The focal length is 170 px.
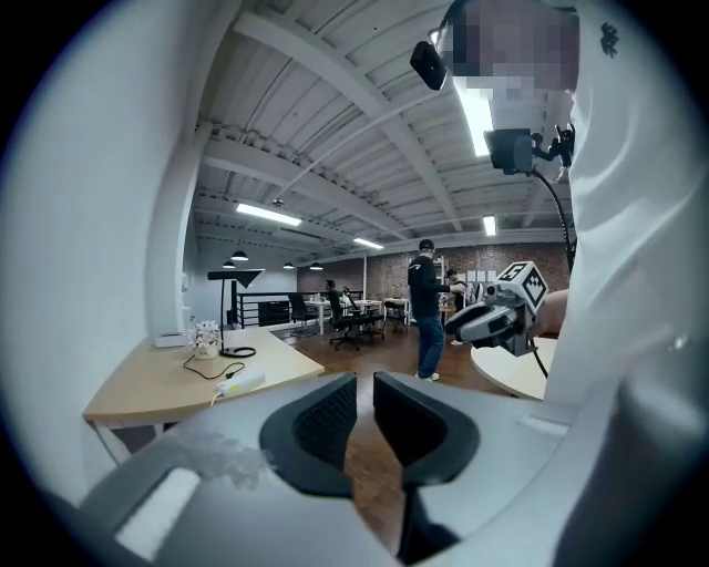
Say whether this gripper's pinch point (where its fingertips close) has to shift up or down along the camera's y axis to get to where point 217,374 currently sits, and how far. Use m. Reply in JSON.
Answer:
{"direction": "down", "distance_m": 0.326}

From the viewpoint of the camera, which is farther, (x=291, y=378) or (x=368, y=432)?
(x=368, y=432)

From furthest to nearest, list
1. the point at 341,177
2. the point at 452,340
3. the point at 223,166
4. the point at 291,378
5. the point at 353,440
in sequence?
the point at 452,340 → the point at 341,177 → the point at 223,166 → the point at 353,440 → the point at 291,378

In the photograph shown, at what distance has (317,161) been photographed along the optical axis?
65.29 inches

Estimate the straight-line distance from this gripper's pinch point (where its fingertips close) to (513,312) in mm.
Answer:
263

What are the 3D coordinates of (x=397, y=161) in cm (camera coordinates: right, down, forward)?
(55.4, -179.7, 201.8)

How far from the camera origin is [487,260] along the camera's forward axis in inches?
134.68

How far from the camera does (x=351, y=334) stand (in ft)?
10.187

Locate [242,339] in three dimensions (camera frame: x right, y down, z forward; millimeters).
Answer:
(-829, 374, 1030)

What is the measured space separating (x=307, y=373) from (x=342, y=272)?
4.761 meters

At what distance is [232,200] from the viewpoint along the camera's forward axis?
9.407 ft

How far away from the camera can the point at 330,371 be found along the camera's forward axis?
2047 mm

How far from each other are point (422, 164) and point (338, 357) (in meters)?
2.973

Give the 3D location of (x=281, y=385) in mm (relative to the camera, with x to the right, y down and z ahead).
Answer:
(-305, 396, 581)

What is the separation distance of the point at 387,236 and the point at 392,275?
3.850 ft

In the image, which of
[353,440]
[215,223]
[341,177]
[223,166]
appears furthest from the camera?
[215,223]

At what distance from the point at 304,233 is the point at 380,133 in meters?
3.450

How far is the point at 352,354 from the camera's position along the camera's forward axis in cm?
257.7

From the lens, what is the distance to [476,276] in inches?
141.37

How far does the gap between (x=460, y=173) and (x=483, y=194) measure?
76.0cm

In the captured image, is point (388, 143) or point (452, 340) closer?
point (388, 143)

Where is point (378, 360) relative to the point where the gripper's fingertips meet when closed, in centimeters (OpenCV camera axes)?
(29.4, 104.6, 227.1)

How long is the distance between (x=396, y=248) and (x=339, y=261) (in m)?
1.850

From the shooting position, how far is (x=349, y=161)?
209.1cm

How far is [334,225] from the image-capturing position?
4421 millimetres

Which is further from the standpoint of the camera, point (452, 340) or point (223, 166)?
point (452, 340)

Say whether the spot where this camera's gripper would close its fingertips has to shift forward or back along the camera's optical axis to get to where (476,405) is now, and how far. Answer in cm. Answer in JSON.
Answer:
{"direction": "back", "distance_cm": 5.8}
